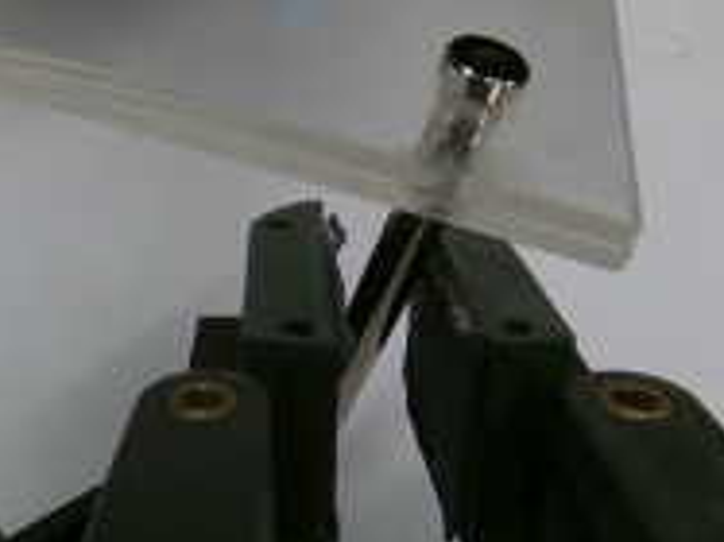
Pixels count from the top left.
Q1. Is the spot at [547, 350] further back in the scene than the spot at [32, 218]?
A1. No.

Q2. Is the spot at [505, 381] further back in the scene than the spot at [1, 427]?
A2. No.

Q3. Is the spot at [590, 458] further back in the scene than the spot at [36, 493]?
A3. No.

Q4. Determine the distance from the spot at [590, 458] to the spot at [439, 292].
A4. Approximately 2.6 cm.

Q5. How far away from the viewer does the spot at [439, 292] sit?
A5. Approximately 9.0 cm.

